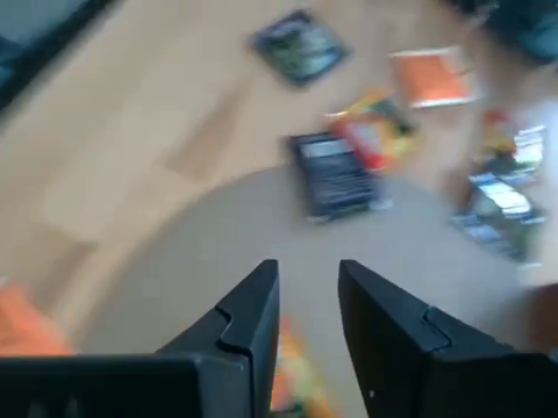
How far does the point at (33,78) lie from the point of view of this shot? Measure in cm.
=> 25
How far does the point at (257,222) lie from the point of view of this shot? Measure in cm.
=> 26
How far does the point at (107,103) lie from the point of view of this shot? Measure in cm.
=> 26
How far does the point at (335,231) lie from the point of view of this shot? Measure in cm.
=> 28
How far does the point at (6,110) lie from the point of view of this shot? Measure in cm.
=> 24
